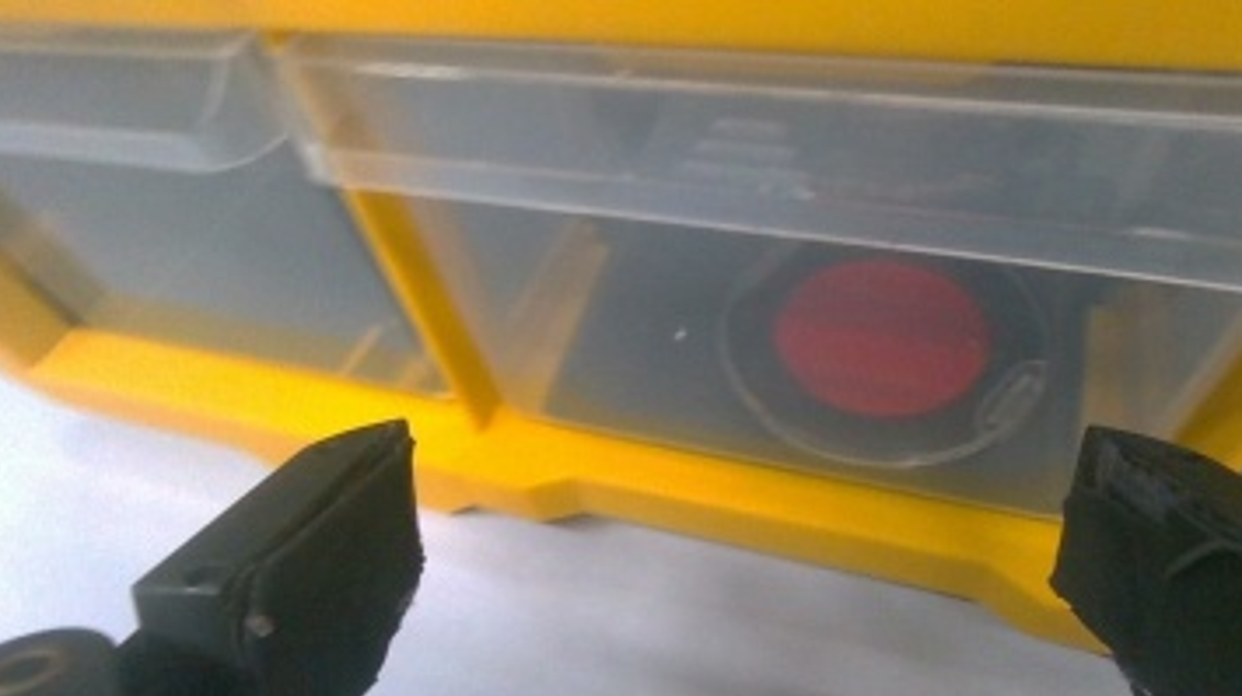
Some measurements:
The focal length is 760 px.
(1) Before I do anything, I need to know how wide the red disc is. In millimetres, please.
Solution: 28
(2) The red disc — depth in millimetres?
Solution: 101
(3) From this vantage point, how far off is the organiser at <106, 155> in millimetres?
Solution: 104
